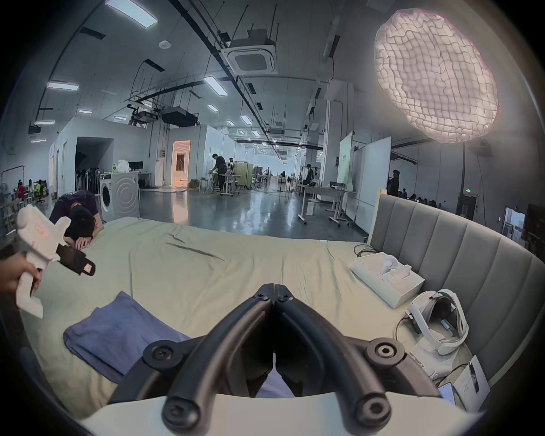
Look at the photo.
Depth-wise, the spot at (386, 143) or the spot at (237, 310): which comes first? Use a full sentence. Of the spot at (386, 143) and the spot at (237, 310), the one in front from the camera's view is the spot at (237, 310).
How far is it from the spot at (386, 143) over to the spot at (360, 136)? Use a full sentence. Measured point to point, the spot at (386, 143) and the spot at (360, 136) are 436 cm apart.
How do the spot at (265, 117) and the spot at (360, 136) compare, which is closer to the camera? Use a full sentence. Between the spot at (265, 117) and the spot at (360, 136), the lens is nearest to the spot at (360, 136).
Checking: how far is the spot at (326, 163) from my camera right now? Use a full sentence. The spot at (326, 163) appears at a camera distance of 556 cm.
